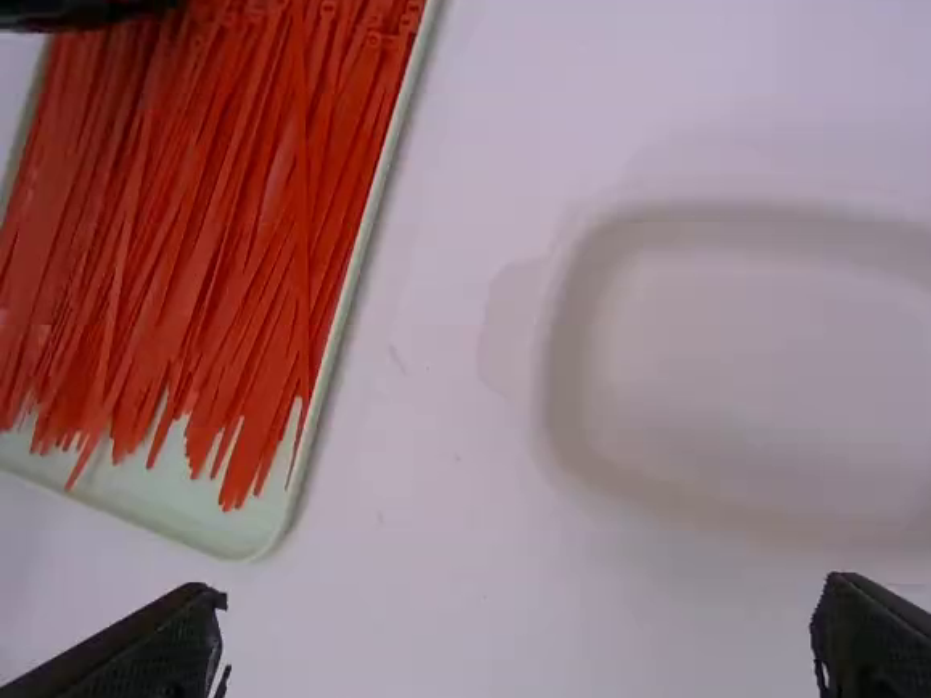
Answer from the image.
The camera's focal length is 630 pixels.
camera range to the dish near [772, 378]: 27.9 cm
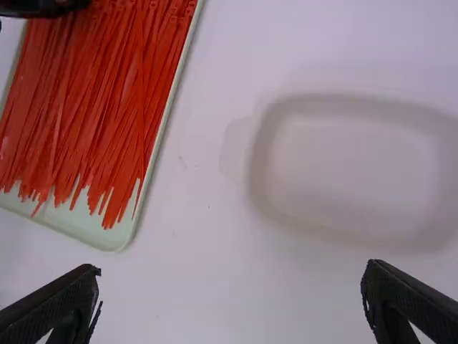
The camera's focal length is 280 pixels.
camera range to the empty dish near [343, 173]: 27.6 cm
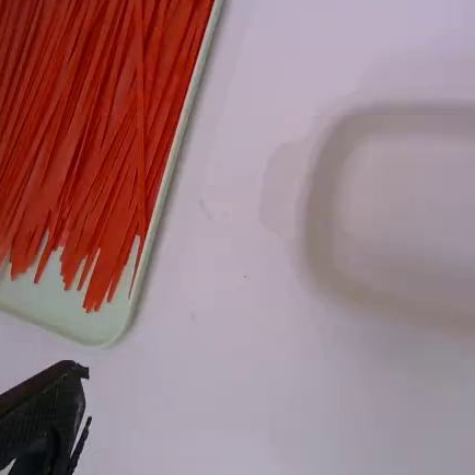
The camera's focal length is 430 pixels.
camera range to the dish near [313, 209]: 28.2 cm
